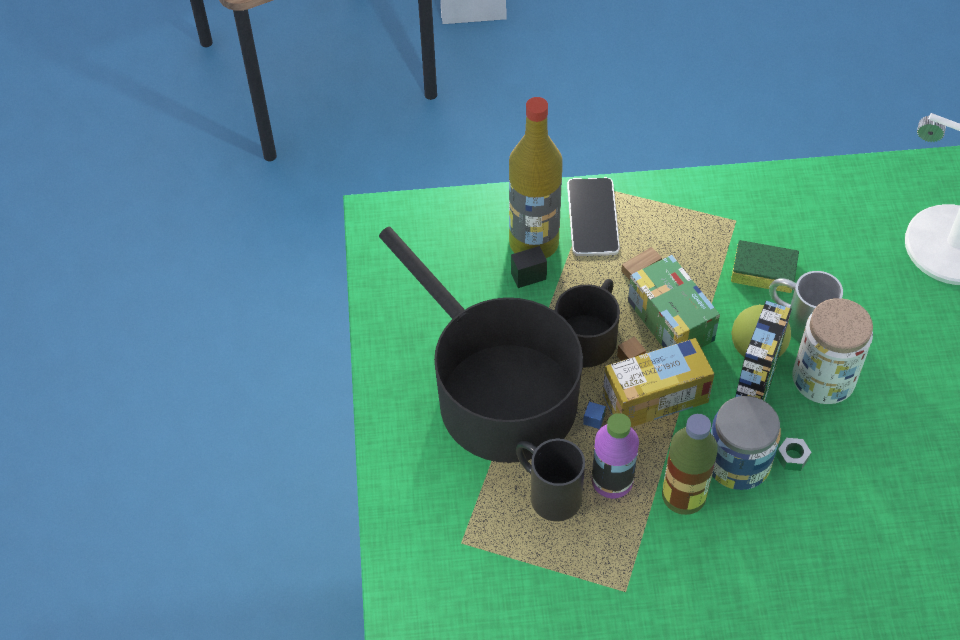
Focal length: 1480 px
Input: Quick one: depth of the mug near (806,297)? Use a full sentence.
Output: The photo places the mug near (806,297) at a depth of 2.14 meters.
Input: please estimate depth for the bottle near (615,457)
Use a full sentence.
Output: The distance between the lens and the bottle near (615,457) is 1.90 meters.
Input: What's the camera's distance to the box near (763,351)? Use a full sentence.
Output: The distance between the camera and the box near (763,351) comes out to 1.91 meters.
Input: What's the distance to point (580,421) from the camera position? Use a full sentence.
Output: From the viewpoint of this photo, point (580,421) is 2.06 meters away.
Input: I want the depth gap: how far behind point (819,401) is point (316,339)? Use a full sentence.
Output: Depth-wise, point (316,339) exceeds point (819,401) by 0.81 meters.
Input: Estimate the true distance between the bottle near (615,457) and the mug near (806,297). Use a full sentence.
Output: The actual distance between the bottle near (615,457) and the mug near (806,297) is close to 0.43 meters.
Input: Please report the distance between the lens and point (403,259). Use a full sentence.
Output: Point (403,259) has a depth from the camera of 2.06 meters.
